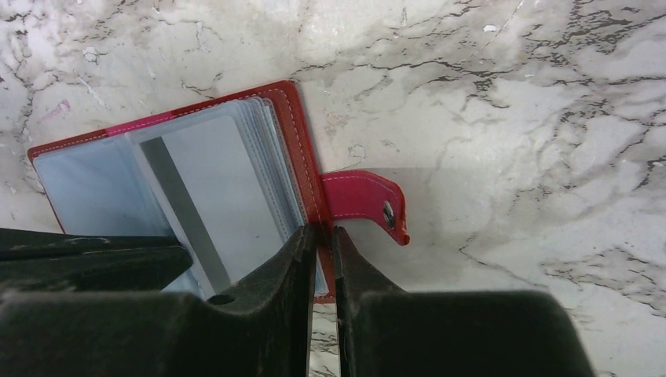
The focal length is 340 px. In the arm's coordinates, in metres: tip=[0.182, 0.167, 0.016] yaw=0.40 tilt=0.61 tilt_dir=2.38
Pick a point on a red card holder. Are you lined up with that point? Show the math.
Red card holder: pixel (350, 194)
Going straight down, the gripper lands at: (327, 228)
Offset right in the picture ~ 0.011 m
Offset up in the picture ~ 0.018 m
Picture right, in the arm's axes = (cos(yaw), sin(yaw)) = (cos(0.40), sin(0.40)) = (0.921, 0.389)
Picture up, in the arm's axes = (-sin(yaw), cos(yaw)) = (-0.389, 0.921)
Move = offset right * picture right + offset up * picture up = 0.011 * (0.921, 0.389) + 0.018 * (-0.389, 0.921) = (0.003, 0.021) m
Goal = tip + move = (0.182, 0.167) + (0.003, 0.021) = (0.185, 0.188) m
Distance to move = sqrt(0.003**2 + 0.021**2) = 0.021 m
Lined up (within 0.02 m)? 0.021 >= 0.02, so no
